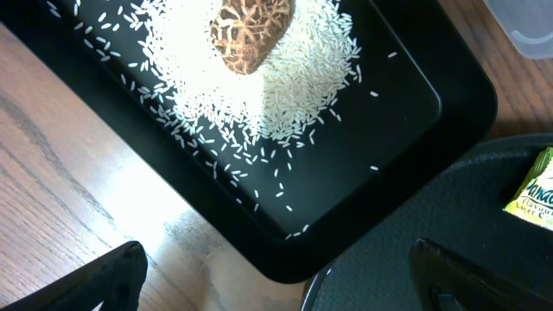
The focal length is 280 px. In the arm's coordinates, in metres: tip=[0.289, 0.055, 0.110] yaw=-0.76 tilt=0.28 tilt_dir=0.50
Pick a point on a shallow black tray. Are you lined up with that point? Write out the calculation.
Shallow black tray: pixel (430, 115)
Where the gripper would land: (263, 171)
Gap right in the image ≈ 0.126 m
Gap up in the image ≈ 0.042 m
Image right, in the arm's axes = (cos(yaw), sin(yaw)) = (cos(-0.76), sin(-0.76)) = (0.725, -0.689)
Image up, in the arm's axes = (-sin(yaw), cos(yaw)) = (0.689, 0.725)
Move = gap right · image right + gap up · image up = 0.126 · (0.725, -0.689) + 0.042 · (0.689, 0.725) = (0.120, -0.056) m
Target = tip + move = (0.289, 0.055) + (0.120, -0.056) = (0.409, -0.001) m
Distance to move = √(0.120² + (-0.056)²) = 0.132 m
Lined up (within 0.02 m)? 0.132 ≥ 0.02, so no
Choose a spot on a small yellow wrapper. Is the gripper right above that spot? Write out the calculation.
Small yellow wrapper: pixel (530, 206)
Where the gripper would land: (263, 171)
Gap right in the image ≈ 0.208 m
Gap up in the image ≈ -0.027 m
Image right, in the arm's axes = (cos(yaw), sin(yaw)) = (cos(-0.76), sin(-0.76)) = (0.725, -0.689)
Image up, in the arm's axes = (-sin(yaw), cos(yaw)) = (0.689, 0.725)
Move = gap right · image right + gap up · image up = 0.208 · (0.725, -0.689) + (-0.027) · (0.689, 0.725) = (0.132, -0.163) m
Target = tip + move = (0.289, 0.055) + (0.132, -0.163) = (0.421, -0.108) m
Distance to move = √(0.132² + (-0.163)²) = 0.210 m
Lined up (within 0.02 m)? 0.210 ≥ 0.02, so no
